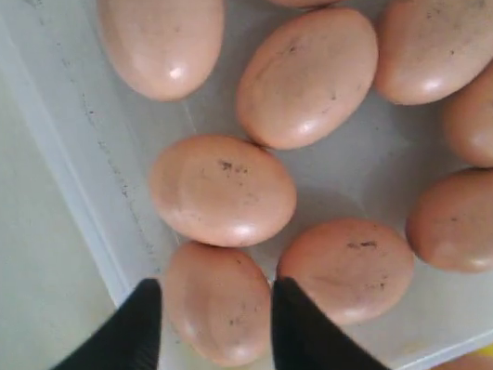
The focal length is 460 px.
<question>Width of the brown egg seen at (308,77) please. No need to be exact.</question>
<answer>Roughly 55 mm.</answer>
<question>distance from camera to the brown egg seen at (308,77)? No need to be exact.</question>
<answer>Maybe 153 mm.</answer>
